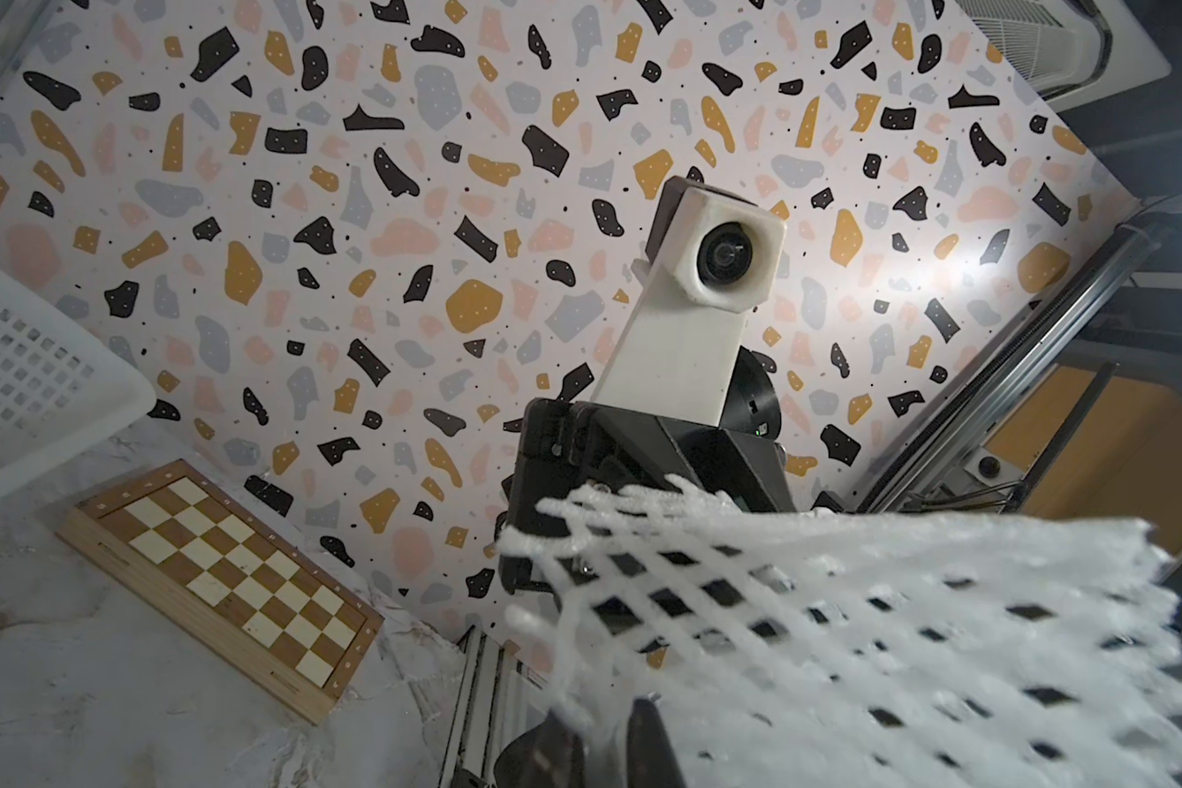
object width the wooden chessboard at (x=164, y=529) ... 10.9 cm
